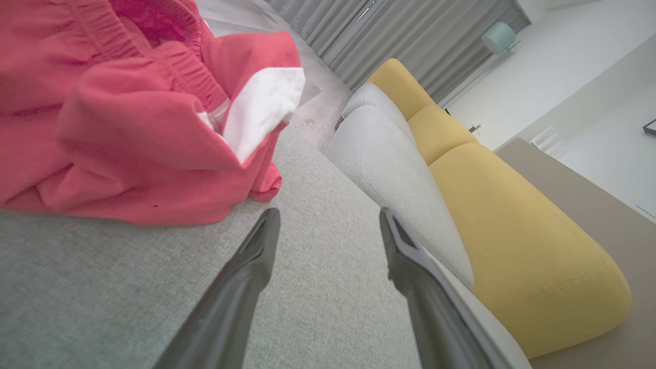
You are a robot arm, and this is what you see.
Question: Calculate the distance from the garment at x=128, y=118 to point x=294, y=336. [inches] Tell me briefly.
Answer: The actual distance between the garment at x=128, y=118 and point x=294, y=336 is close to 6.6 in.

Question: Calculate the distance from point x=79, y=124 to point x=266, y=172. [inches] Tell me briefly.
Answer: The actual distance between point x=79, y=124 and point x=266, y=172 is close to 5.4 in.

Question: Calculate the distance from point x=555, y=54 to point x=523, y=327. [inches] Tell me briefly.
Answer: The actual distance between point x=555, y=54 and point x=523, y=327 is close to 96.3 in.

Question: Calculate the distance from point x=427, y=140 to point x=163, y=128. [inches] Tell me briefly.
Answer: The actual distance between point x=427, y=140 and point x=163, y=128 is close to 82.4 in.

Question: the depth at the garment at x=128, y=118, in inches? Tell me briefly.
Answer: The estimated depth of the garment at x=128, y=118 from the camera is 3.4 in.

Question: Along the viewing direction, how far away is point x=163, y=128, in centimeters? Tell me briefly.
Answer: Point x=163, y=128 sits 9.0 cm from the camera.

